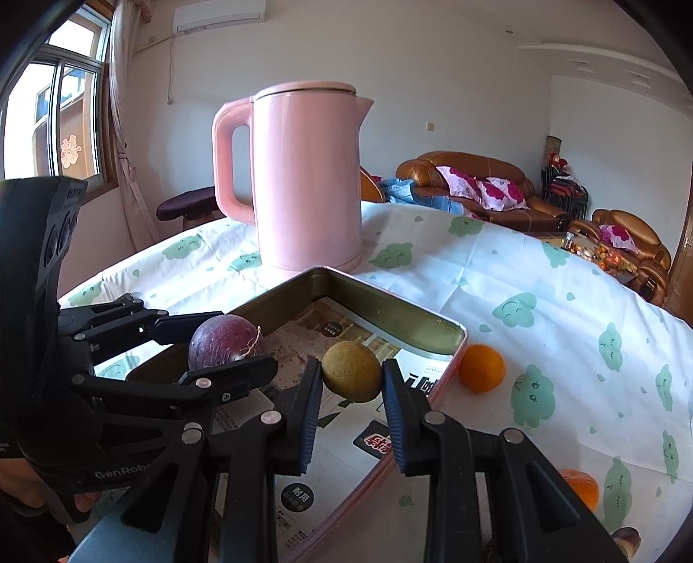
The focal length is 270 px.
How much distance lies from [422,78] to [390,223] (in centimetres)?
278.2

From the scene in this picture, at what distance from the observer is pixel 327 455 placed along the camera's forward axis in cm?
14.3

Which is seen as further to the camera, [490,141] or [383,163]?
[490,141]

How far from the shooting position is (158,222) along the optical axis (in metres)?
1.81

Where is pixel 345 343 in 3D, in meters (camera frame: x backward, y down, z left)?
(-0.118, 0.020, 0.002)

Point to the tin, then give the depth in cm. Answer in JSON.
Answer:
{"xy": [390, 303], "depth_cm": 21.3}

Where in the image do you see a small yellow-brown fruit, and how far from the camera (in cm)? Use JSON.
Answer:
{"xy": [352, 371], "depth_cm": 10.7}

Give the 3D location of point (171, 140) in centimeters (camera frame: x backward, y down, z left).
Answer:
(-156.6, -132.4, 149.9)

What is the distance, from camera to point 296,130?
226 mm

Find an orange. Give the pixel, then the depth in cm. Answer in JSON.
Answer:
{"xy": [482, 368], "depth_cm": 17.2}

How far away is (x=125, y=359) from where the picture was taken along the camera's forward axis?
7.39 inches

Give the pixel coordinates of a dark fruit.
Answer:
[626, 539]

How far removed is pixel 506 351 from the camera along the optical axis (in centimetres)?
21.5

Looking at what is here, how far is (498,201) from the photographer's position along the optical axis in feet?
7.06

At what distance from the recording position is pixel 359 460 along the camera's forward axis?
13.9 centimetres

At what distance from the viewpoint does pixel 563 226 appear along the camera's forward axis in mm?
2414

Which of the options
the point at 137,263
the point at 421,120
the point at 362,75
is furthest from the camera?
the point at 421,120

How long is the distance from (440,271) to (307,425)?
284mm

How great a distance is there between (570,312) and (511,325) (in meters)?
0.10

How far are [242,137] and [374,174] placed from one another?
1.31 m

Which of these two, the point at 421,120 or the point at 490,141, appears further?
the point at 490,141
